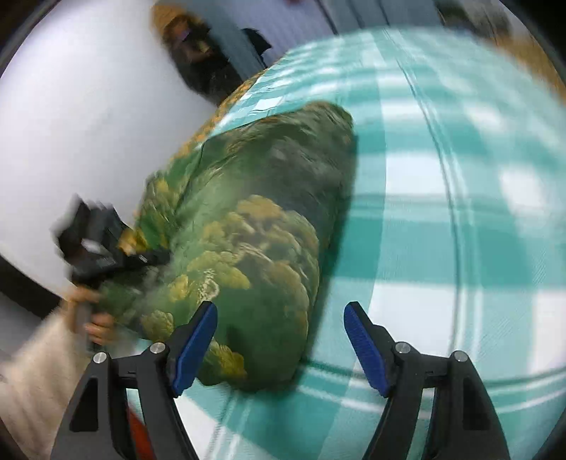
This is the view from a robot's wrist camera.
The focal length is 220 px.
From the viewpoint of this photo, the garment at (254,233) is 0.14 m away.
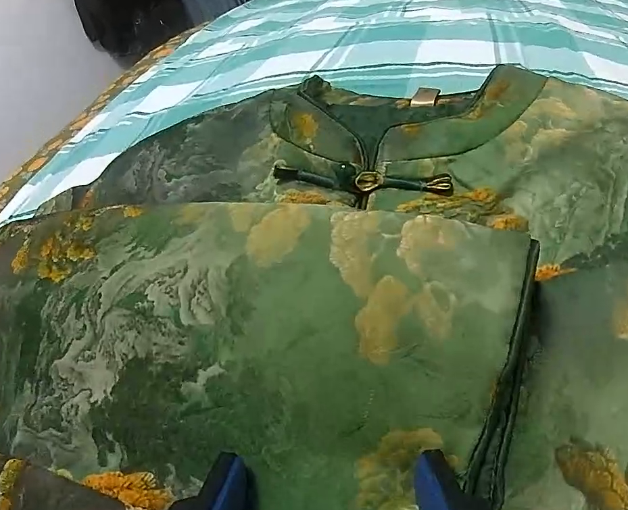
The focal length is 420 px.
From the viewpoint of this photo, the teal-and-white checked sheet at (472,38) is 0.39 m away.
